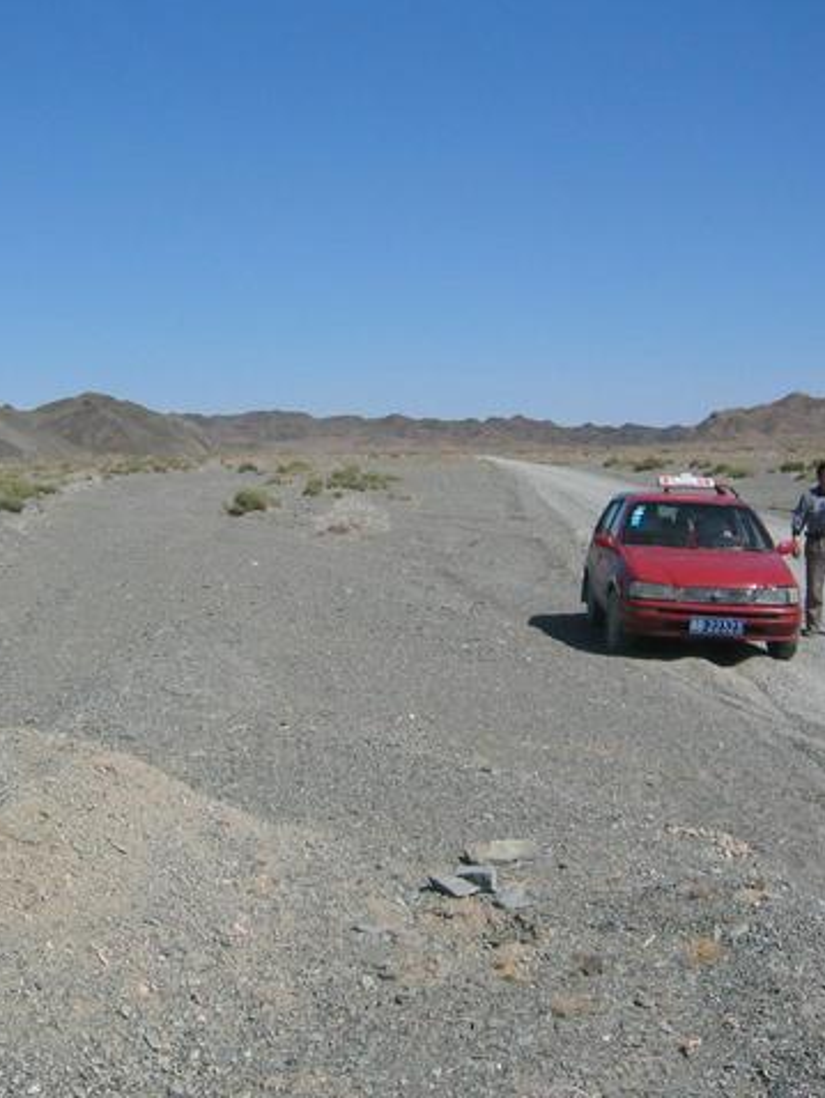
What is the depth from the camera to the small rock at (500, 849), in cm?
685.2
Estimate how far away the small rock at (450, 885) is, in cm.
627.3
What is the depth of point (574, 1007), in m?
5.06
